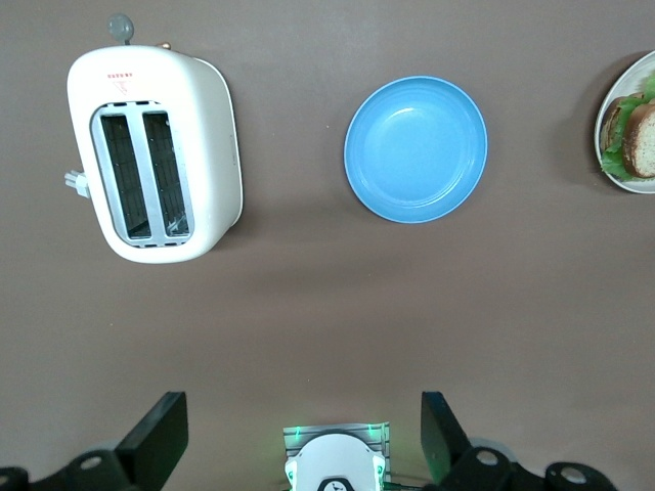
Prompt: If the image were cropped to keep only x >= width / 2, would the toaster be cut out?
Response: Yes

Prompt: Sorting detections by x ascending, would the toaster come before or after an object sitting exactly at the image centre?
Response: Before

